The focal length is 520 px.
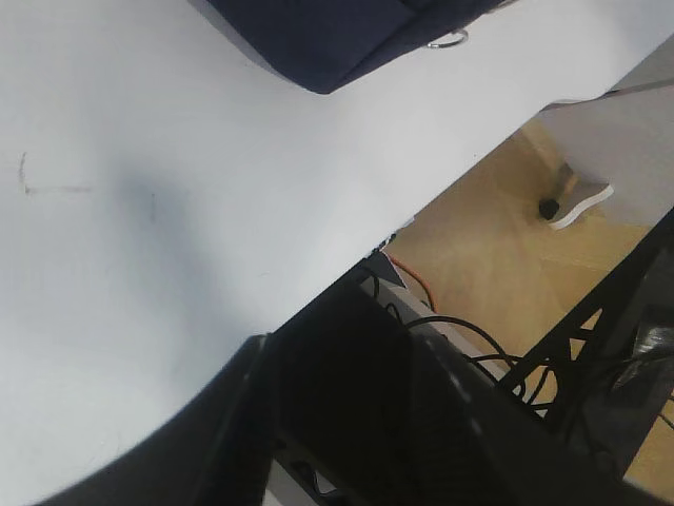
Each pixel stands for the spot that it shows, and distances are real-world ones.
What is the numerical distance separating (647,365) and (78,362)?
53.8cm

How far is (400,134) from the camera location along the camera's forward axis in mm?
366

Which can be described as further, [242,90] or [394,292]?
[394,292]

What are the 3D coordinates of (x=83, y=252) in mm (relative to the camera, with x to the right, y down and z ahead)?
(-138, 9, 285)

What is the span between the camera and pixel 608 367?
535 mm

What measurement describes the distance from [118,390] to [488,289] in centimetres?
126.9

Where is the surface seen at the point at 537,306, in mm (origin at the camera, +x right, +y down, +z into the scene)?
(585, 205, 1520)

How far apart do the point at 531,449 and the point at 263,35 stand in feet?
0.930

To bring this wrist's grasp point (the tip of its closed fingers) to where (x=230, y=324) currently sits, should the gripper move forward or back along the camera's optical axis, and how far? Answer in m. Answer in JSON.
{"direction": "forward", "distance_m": 0.203}

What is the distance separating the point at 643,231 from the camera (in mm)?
1643

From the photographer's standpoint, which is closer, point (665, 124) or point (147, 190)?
point (147, 190)

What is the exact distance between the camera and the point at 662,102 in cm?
112.6

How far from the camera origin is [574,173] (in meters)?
1.504

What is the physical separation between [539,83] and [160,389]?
0.355 metres

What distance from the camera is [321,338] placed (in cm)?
79.4

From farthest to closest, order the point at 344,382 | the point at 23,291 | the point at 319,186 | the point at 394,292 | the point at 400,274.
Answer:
the point at 400,274 → the point at 394,292 → the point at 344,382 → the point at 319,186 → the point at 23,291

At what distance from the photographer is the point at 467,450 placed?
0.078 metres

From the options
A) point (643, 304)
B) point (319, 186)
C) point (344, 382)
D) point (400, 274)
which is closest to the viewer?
point (319, 186)

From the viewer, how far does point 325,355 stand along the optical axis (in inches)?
30.11

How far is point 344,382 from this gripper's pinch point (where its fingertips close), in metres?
0.632

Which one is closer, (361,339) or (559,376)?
(559,376)

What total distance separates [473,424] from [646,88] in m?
1.274

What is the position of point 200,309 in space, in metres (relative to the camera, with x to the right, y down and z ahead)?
(-0.083, 0.045, 0.315)

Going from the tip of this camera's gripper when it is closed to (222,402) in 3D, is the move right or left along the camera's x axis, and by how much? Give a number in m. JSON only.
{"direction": "left", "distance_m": 0.021}

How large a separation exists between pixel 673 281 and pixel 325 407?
17.39 inches

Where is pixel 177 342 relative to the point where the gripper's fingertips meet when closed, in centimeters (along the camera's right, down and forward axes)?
(-9.7, 3.2, 19.0)

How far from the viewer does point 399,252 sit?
52.22 inches
